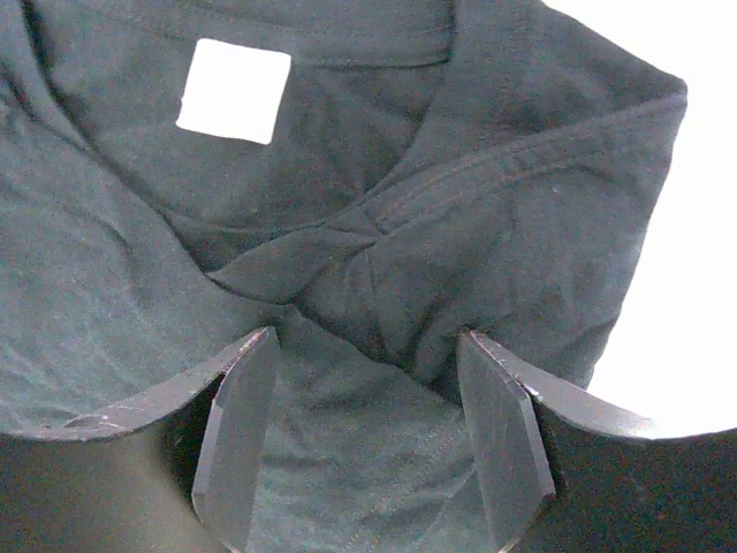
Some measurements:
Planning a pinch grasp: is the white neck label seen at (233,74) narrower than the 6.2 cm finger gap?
Yep
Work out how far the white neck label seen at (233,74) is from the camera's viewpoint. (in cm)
14.3 cm, roughly.
